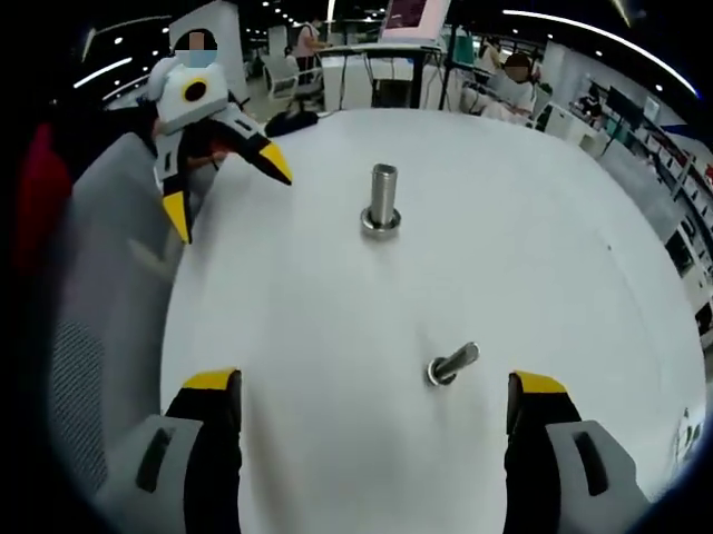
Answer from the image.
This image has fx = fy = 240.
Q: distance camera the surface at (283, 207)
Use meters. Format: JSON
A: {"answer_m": 0.246}
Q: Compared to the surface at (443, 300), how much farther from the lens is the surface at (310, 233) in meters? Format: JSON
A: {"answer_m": 0.041}
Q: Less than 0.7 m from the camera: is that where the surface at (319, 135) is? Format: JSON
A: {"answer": true}
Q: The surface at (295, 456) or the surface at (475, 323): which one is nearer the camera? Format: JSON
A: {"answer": "surface at (295, 456)"}
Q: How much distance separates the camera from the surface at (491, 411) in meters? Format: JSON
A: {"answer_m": 0.130}
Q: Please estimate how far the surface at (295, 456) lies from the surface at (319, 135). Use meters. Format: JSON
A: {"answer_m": 0.441}
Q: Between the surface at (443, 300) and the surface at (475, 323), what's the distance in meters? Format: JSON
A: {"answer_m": 0.032}
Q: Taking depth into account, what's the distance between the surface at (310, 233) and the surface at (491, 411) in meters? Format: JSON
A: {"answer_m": 0.219}
